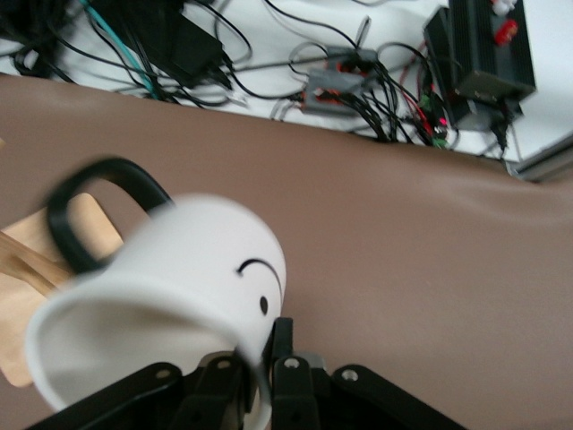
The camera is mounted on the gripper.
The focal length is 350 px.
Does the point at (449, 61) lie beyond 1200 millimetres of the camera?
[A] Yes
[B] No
[B] No
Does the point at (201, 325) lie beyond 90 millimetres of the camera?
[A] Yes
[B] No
[A] Yes
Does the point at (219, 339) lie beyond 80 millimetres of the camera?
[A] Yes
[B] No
[A] Yes
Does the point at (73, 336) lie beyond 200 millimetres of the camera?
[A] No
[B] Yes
[A] No
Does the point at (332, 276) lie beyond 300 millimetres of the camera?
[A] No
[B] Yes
[B] Yes
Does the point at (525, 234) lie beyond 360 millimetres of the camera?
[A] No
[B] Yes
[B] Yes
